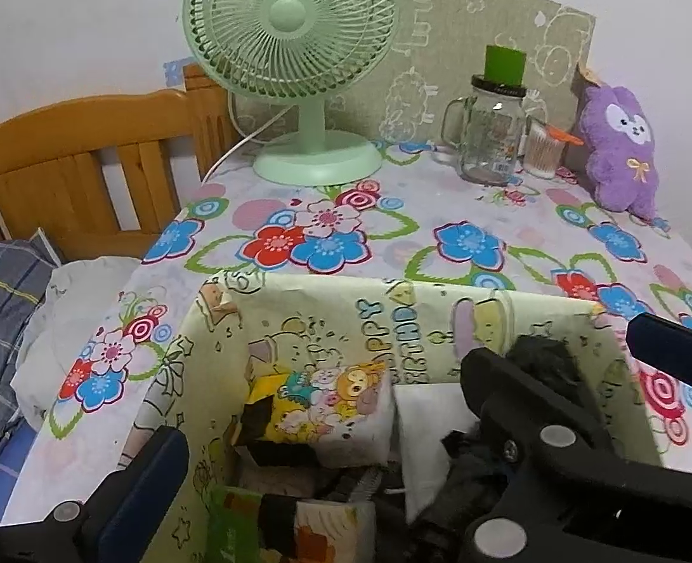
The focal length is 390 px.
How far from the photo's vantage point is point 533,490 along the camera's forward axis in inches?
2.25

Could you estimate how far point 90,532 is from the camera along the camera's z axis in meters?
0.056

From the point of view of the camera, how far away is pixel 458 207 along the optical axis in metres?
0.434

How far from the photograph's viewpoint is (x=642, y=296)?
0.323 m

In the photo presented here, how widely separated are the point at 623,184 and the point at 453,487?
53.4cm

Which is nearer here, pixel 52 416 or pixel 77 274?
pixel 52 416

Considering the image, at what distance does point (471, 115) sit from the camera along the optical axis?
44.5 centimetres

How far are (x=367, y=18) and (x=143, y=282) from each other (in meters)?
0.327

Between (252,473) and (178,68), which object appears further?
(178,68)

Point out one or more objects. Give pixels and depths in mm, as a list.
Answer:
- wooden headboard [75,162]: 606 mm
- storage box [316,301]: 175 mm

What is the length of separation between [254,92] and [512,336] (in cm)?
34.8

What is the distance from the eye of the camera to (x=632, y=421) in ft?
0.394

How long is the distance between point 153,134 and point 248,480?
606 millimetres

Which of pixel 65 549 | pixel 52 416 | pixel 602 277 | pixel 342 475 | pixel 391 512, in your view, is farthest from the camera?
pixel 602 277

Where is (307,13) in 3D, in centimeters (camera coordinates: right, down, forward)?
(-3.5, -25.1, 30.0)

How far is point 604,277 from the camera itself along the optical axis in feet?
1.131

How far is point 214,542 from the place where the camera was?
130 millimetres

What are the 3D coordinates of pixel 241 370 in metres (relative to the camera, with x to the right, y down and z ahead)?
(-0.053, 0.045, 0.191)
